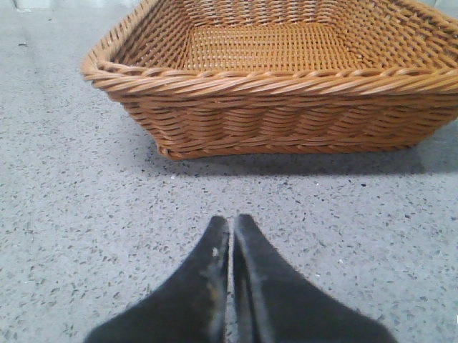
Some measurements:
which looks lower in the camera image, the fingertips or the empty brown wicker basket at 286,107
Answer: the fingertips
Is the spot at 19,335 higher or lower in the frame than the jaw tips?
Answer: lower
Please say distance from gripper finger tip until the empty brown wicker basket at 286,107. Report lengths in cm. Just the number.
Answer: 9.8
